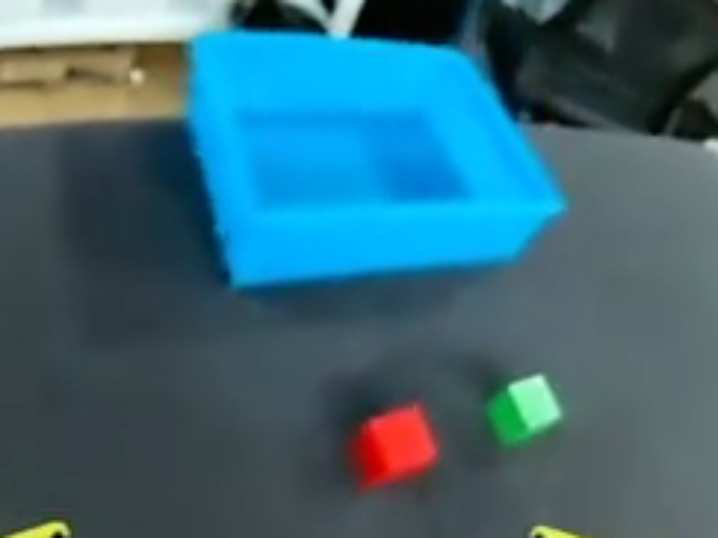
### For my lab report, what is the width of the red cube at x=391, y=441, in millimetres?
about 47 mm

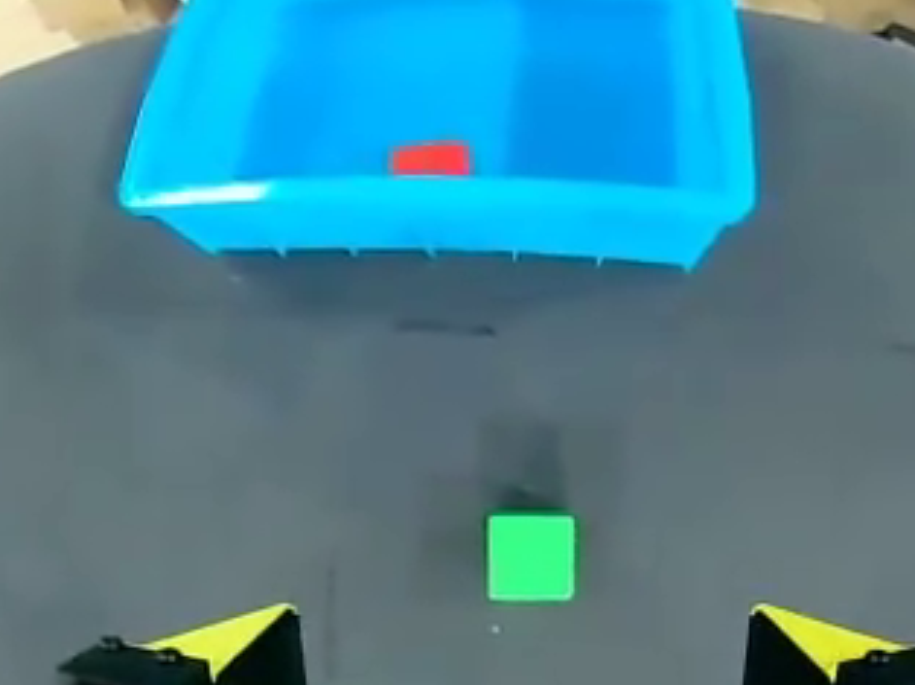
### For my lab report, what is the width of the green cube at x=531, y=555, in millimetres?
about 29 mm

